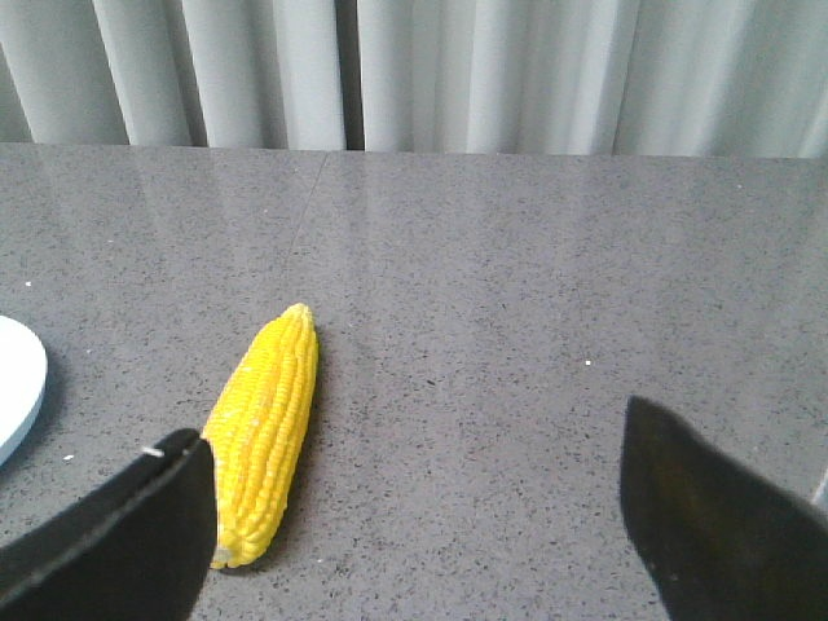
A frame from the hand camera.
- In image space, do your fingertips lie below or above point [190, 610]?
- Above
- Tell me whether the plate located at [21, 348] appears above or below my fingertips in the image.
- Above
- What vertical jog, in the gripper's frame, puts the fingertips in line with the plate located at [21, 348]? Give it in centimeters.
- Down: 10.5cm
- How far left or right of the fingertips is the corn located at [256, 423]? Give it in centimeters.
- Left: 8.1cm
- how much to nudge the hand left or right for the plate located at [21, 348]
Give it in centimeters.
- Left: 25.3cm
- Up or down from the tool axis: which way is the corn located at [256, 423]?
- Down
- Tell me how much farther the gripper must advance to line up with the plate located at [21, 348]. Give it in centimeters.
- About 27.3cm
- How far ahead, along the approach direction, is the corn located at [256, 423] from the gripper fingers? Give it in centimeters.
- About 17.9cm
